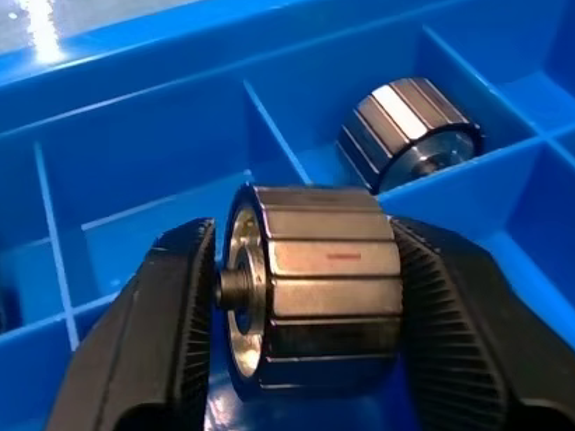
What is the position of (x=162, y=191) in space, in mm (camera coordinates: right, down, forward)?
(-35, -7, 152)

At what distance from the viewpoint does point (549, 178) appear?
0.141 meters

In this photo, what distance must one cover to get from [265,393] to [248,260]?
0.080ft

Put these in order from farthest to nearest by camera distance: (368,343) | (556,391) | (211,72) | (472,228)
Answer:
(472,228)
(211,72)
(368,343)
(556,391)

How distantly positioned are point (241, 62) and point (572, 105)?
0.119 meters

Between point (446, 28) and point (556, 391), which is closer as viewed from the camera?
point (556, 391)

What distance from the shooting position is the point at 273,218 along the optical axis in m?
0.088

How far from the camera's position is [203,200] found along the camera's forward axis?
0.156 metres

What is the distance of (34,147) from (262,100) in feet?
0.191

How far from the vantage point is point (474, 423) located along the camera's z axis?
70 mm

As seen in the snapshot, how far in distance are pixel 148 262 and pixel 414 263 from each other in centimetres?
4.0

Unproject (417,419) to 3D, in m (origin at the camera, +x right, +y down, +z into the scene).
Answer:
(0.019, 0.030, 0.085)

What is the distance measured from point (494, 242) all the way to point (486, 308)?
3.77 inches

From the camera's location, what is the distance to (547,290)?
15.7cm

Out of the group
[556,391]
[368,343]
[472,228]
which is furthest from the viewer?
[472,228]

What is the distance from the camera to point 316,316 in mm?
83

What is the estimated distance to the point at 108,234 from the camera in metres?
0.147

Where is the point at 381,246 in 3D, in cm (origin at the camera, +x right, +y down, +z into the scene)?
(1.4, 0.5, 8.8)

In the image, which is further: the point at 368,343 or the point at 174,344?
the point at 368,343

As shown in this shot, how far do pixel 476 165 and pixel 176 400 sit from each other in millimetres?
95

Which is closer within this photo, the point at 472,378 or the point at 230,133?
the point at 472,378

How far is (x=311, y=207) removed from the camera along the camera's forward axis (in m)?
0.091

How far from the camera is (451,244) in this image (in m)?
0.086
